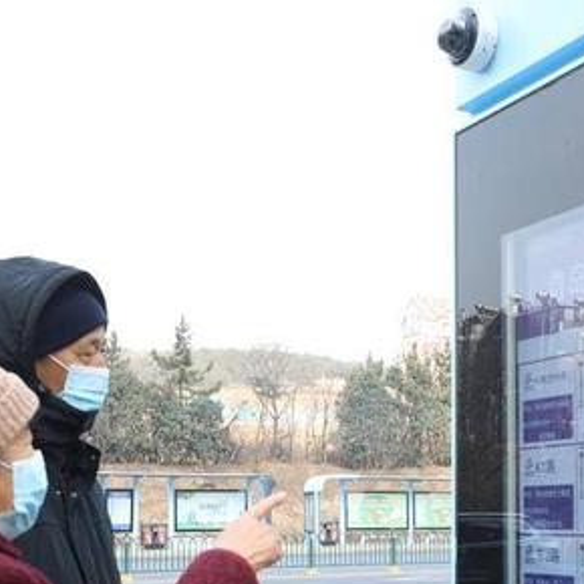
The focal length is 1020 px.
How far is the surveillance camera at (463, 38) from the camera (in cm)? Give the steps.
Edge pixels: (471, 5), (471, 72)
Physical size ≈ 11.4 cm
Size in the image = 72 - 5 = 67 px
Distance = focal length · physical size / size in the image = 1020 · 11.4 / 67 = 173.6 cm
